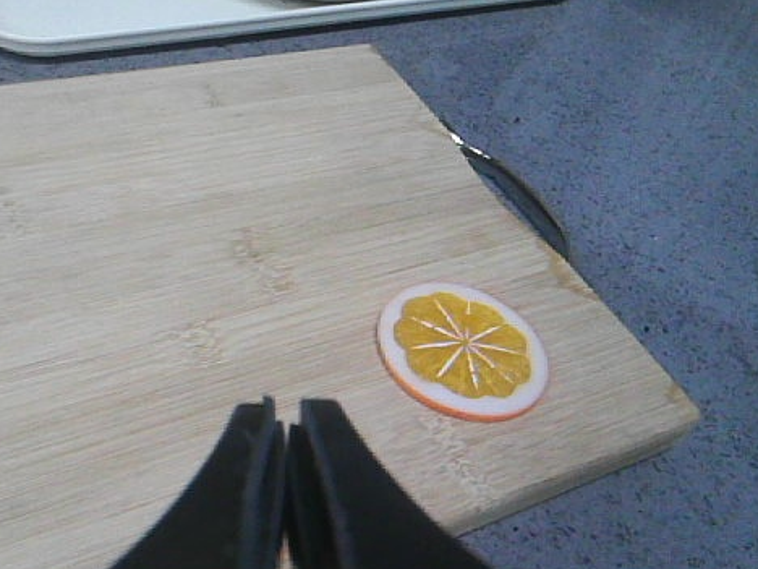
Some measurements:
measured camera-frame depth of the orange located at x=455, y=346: 269 mm
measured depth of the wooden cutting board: 269 mm
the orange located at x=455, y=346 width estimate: 58 mm
